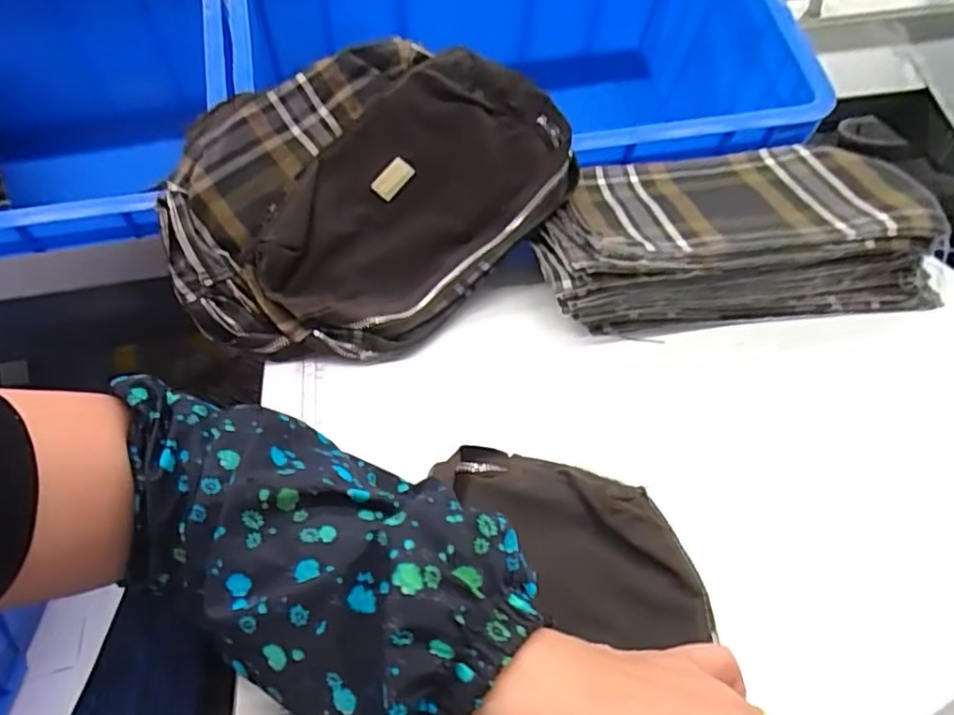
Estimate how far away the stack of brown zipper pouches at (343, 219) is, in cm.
50.4
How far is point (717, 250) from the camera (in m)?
0.48
